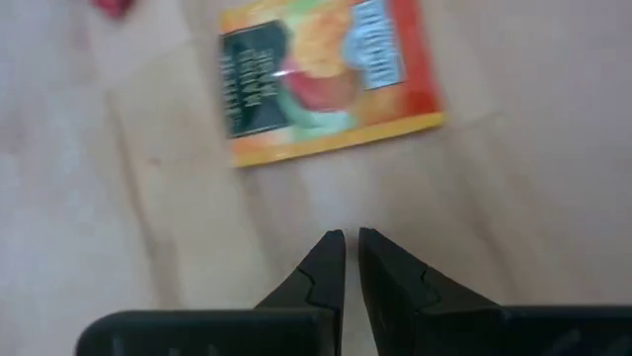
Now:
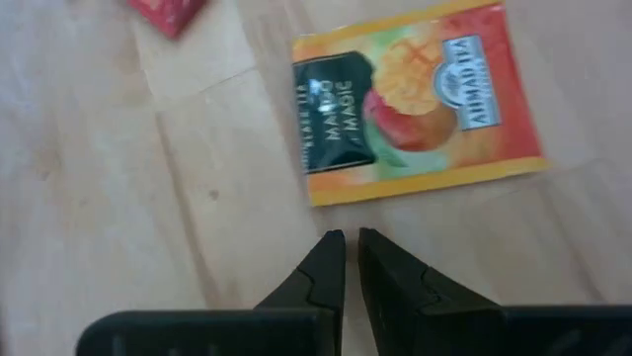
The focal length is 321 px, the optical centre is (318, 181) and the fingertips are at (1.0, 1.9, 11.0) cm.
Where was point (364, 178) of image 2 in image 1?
[281, 140]
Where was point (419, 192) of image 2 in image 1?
[330, 151]
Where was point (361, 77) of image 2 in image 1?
[281, 44]
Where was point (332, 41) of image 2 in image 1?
[255, 11]
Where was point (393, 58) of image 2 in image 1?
[309, 25]
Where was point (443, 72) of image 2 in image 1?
[352, 35]
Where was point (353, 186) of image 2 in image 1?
[271, 148]
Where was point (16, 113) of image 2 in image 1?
out of view
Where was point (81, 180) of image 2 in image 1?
[43, 158]
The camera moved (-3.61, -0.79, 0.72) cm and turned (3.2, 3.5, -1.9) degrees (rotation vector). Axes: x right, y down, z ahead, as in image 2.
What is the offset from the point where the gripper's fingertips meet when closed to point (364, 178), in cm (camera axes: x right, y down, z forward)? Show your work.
In image 1: (281, 140)
Lens distortion: small
With the camera's turn undone = (281, 140) rotated by (-3.2, -3.5, 1.9) degrees = (262, 156)
Parallax in x = 262 - 364 = -102 px
Pixels from centre = 262 - 318 = -56 px
Depth = (focal length · move right - pixels from centre · move ahead) / parallax = (321 · (-3.61) - (-56) · 0.72) / (-102) = (-1158.81 - (-40.32)) / (-102) = -1118.49 / (-102) = 11.0 cm
Right of the camera = (x - centre x) · depth / focal length = (364 - 318) · 11.0 / 321 = 1.6 cm
Down from the camera = (y - centre y) · depth / focal length = (178 - 181) · 11.0 / 321 = -0.1 cm
Offset = (right, down, depth) - fingertips = (1.6, -0.1, 11.0) - (1.0, 1.9, 11.0) = (0.6, -2.0, 0.0) cm
Is that point where the fingertips would close? no
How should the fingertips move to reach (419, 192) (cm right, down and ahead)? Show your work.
In image 1: (330, 151)
Lens distortion: small
With the camera's turn undone = (330, 151) rotated by (-3.2, -3.5, 1.9) degrees = (311, 169)
Parallax in x = 311 - 419 = -108 px
Pixels from centre = 311 - 318 = -7 px
Depth = (focal length · move right - pixels from centre · move ahead) / parallax = (321 · (-3.61) - (-7) · 0.72) / (-108) = (-1158.81 - (-5.04)) / (-108) = -1153.77 / (-108) = 10.7 cm
Right of the camera = (x - centre x) · depth / focal length = (419 - 318) · 10.7 / 321 = 3.4 cm
Down from the camera = (y - centre y) · depth / focal length = (192 - 181) · 10.7 / 321 = 0.4 cm
Offset = (right, down, depth) - fingertips = (3.4, 0.4, 10.7) - (1.0, 1.9, 11.0) = (2.4, -1.5, -0.3) cm
Is that point where the fingertips would close? maybe
